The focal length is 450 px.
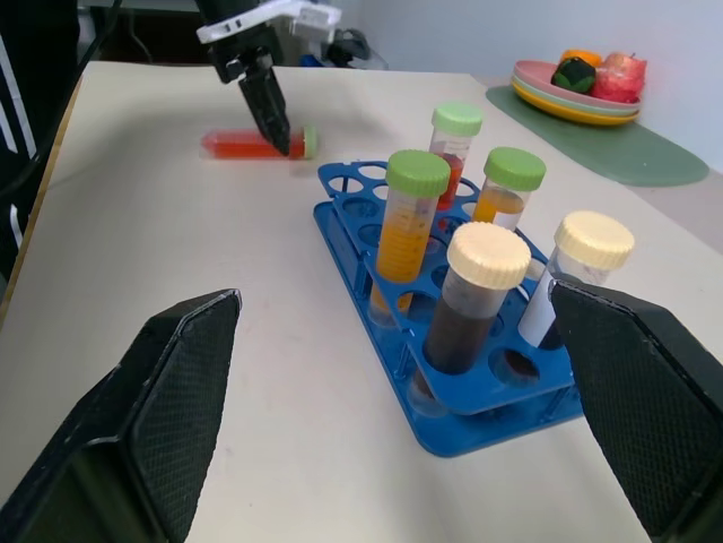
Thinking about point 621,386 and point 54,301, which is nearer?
point 621,386

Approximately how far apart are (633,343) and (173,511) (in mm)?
77

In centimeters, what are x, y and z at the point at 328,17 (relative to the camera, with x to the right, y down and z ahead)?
(-2.1, -20.6, 35.7)

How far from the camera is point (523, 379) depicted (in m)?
0.233

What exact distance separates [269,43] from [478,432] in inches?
13.48

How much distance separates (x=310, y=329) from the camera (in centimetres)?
29.6

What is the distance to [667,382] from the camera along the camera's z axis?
0.065 m

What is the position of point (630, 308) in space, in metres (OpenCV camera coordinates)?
(0.048, 0.006, 0.076)

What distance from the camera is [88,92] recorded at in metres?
0.537

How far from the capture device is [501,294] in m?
0.190

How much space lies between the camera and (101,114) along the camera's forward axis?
0.492 metres

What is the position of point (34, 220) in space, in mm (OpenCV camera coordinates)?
(-260, -42, 357)

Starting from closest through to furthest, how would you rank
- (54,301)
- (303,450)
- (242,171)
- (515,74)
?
(303,450), (54,301), (242,171), (515,74)

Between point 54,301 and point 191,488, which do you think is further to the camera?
point 54,301

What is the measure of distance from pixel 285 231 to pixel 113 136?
0.235 meters

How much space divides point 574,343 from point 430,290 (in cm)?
17.2

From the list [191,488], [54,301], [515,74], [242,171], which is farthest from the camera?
[515,74]

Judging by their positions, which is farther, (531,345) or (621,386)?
(531,345)

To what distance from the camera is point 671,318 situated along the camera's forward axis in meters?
0.073

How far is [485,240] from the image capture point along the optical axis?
0.188 m

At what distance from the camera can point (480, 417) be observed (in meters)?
0.252

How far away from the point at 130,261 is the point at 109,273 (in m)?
0.017

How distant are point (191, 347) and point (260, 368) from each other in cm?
20.2
